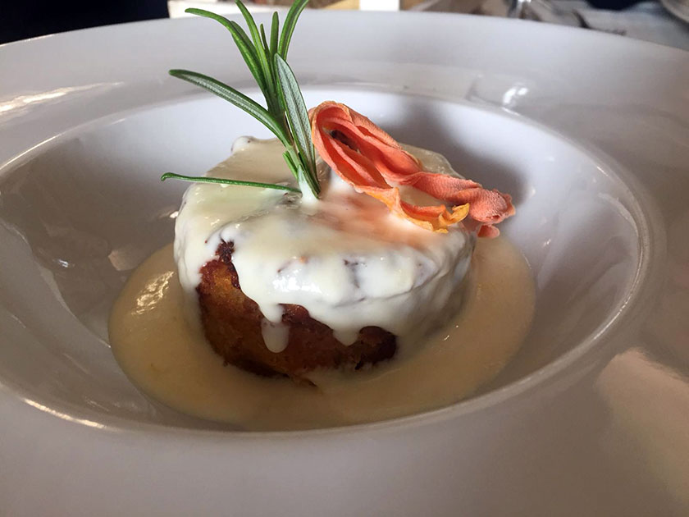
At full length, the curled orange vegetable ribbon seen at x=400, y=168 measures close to five centimetres.
